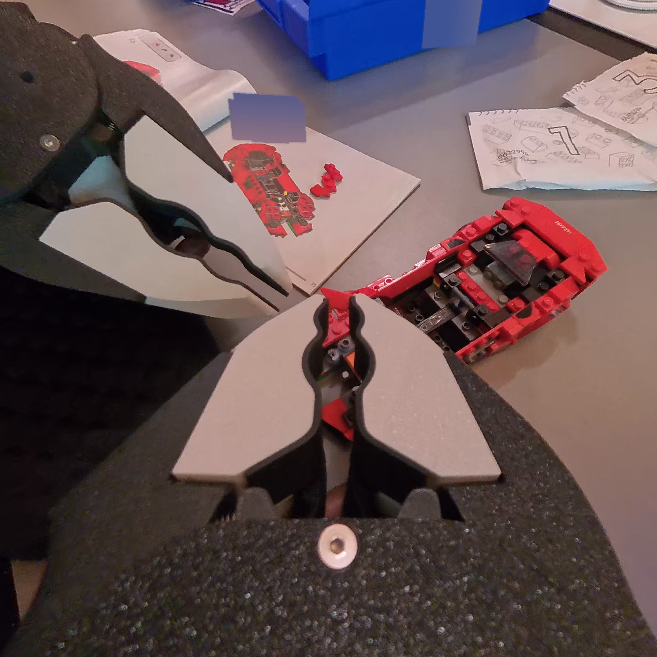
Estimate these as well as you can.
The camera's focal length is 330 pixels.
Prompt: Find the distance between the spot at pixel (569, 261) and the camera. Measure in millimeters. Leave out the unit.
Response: 166

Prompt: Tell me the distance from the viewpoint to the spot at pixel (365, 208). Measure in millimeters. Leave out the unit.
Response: 234

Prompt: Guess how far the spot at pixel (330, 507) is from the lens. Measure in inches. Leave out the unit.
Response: 6.1

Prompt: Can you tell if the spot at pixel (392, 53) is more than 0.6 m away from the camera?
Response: No.

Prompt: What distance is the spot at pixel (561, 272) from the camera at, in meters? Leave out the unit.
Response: 0.165

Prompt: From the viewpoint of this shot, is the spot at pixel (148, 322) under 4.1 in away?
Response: No.

